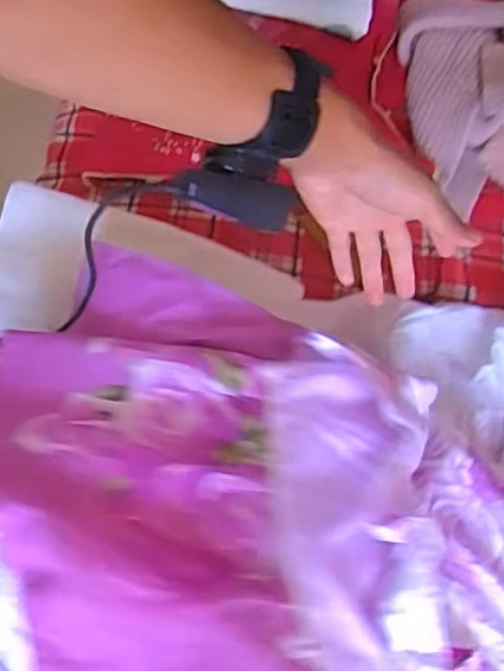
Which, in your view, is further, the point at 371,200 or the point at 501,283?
the point at 501,283

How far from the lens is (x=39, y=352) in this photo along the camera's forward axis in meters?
0.555

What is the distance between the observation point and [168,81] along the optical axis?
326 mm

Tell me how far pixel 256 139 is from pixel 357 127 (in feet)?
0.218

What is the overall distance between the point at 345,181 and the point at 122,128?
491 millimetres

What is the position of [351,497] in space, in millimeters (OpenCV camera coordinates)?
(77, 124, 542)

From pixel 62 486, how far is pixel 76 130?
54.7 centimetres

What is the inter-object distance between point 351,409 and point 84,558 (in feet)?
0.805

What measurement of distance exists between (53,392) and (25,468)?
0.247ft

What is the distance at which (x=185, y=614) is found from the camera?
17.85 inches

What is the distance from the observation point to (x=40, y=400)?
22.01 inches

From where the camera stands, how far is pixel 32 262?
2.398 ft

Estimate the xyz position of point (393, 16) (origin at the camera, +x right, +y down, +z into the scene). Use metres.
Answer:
(0.201, -0.456, 0.963)

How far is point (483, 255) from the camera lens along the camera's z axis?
844mm

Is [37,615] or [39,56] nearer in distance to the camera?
[39,56]

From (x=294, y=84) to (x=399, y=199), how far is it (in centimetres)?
11.1

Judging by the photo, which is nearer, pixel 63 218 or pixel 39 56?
pixel 39 56

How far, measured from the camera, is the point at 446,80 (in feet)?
2.916

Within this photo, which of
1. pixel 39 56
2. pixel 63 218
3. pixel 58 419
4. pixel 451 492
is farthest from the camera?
pixel 63 218

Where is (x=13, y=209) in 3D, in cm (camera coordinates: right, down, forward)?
(-26.4, -14.0, 74.5)

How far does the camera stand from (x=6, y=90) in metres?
1.514

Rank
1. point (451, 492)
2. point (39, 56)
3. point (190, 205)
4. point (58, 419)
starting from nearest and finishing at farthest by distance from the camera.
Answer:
point (39, 56) < point (58, 419) < point (451, 492) < point (190, 205)

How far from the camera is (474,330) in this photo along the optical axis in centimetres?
79.9
